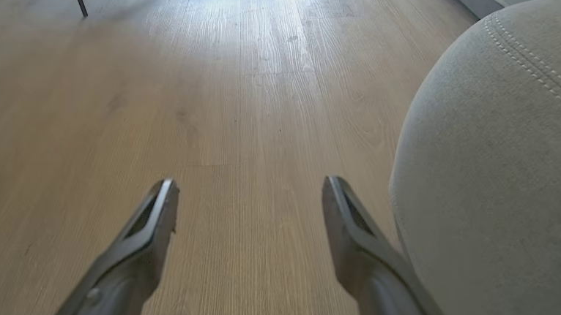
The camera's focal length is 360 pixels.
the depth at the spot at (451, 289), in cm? ~30.6 cm
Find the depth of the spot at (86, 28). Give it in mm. ~1050 mm
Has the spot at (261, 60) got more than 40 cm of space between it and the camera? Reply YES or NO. YES
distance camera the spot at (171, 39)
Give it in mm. ~979 mm
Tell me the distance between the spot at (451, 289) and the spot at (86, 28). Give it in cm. ~116.3 cm
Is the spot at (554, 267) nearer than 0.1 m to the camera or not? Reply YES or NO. NO
